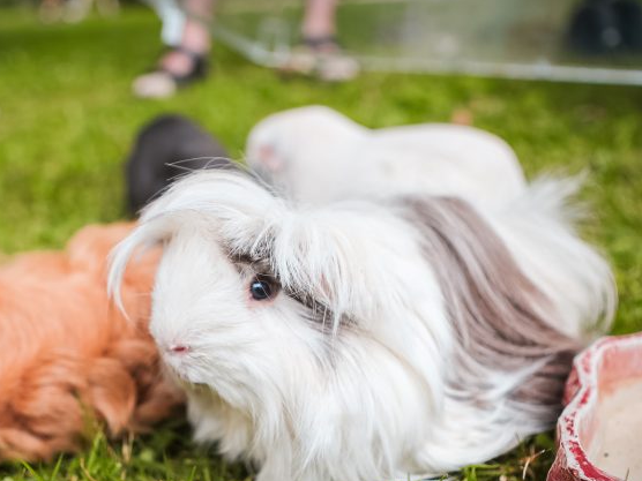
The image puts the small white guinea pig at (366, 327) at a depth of 40.3 cm.
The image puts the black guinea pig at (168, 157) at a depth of 74.8 cm.
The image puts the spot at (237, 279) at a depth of 40.3 cm.
